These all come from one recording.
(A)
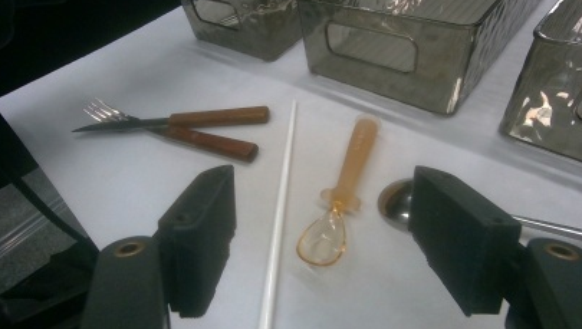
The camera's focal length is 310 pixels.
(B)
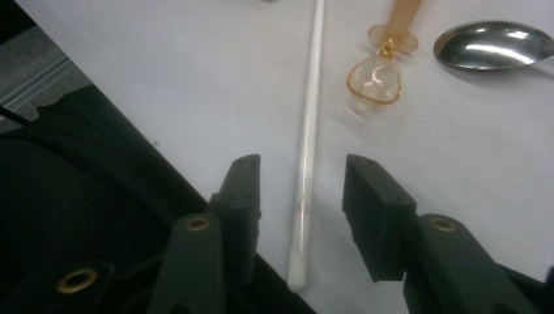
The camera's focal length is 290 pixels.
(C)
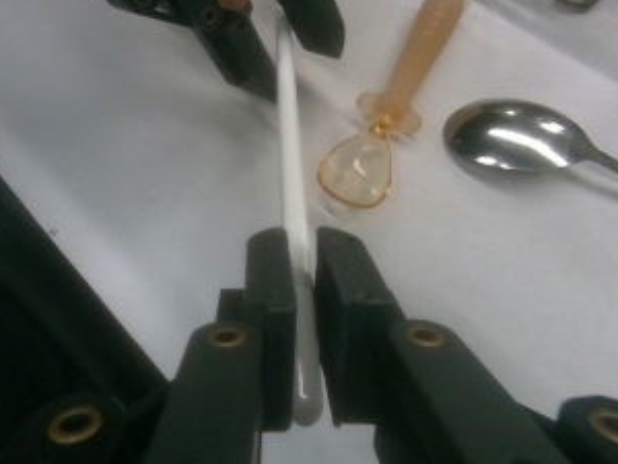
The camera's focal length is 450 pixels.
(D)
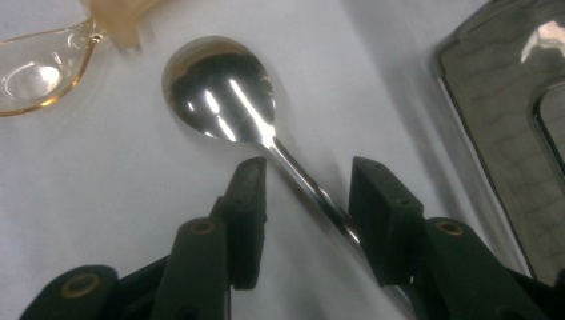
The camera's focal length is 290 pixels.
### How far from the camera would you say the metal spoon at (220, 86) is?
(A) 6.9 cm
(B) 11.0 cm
(B) 11.0 cm

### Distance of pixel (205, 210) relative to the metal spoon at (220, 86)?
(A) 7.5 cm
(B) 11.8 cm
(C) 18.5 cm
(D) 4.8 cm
(D) 4.8 cm

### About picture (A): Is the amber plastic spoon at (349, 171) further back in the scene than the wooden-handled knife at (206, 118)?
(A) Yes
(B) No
(B) No

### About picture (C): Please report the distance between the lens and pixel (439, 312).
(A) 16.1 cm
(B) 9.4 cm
(A) 16.1 cm

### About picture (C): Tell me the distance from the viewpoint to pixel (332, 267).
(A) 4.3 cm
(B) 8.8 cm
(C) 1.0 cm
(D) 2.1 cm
(B) 8.8 cm

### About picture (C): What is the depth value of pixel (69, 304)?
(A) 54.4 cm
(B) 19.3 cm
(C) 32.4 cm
(B) 19.3 cm

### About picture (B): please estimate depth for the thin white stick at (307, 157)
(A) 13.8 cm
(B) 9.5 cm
(A) 13.8 cm

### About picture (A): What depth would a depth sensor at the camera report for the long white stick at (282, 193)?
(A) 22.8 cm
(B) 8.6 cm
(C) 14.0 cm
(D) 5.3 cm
(A) 22.8 cm

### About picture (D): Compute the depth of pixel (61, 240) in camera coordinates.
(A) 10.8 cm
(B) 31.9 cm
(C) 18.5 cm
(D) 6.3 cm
(A) 10.8 cm

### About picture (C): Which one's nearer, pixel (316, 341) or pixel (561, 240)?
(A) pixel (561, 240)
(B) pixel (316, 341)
(B) pixel (316, 341)

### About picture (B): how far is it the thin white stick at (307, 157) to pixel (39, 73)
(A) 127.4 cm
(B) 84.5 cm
(A) 127.4 cm

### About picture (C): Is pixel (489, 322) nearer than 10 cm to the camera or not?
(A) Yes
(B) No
(B) No

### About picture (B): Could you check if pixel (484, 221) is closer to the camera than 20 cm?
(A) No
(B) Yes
(B) Yes

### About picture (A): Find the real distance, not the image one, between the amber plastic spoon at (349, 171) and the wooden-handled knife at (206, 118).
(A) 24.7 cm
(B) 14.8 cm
(B) 14.8 cm

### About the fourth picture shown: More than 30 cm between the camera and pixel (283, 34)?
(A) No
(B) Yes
(A) No

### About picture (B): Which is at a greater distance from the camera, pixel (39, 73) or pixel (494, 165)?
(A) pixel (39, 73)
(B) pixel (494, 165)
(A) pixel (39, 73)

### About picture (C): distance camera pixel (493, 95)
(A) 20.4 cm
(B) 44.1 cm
(A) 20.4 cm

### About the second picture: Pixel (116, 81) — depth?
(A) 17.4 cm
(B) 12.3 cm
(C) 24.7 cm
(A) 17.4 cm

